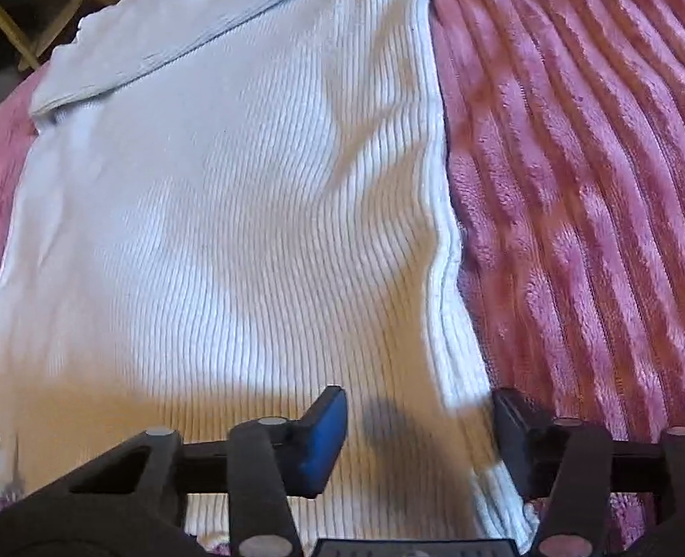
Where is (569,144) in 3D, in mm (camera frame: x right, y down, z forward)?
(76, -46, 157)

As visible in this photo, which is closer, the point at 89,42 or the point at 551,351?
the point at 551,351

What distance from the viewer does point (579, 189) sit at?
0.152 meters

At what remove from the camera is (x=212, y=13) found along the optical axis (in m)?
0.326

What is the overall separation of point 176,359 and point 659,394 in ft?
0.610

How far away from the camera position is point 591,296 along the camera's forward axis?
5.62 inches

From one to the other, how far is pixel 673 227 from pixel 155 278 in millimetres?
220

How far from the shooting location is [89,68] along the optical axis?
37.5 cm

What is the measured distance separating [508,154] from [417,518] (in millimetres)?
127

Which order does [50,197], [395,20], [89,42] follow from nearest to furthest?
[395,20]
[50,197]
[89,42]

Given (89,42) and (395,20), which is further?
(89,42)

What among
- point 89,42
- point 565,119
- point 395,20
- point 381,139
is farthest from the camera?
point 89,42

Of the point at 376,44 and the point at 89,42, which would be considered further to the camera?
the point at 89,42

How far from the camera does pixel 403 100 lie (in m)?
0.200

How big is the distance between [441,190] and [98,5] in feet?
6.944

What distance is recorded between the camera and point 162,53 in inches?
13.38

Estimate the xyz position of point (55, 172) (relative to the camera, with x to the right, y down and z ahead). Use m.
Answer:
(-0.229, -0.082, 0.351)

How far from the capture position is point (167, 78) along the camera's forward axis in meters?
0.319

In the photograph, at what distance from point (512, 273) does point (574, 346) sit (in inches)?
1.24

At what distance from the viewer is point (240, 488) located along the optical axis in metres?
0.075

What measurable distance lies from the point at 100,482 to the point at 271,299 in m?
0.128

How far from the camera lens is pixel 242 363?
200mm

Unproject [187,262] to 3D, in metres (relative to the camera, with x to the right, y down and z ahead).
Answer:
(-0.073, -0.007, 0.231)
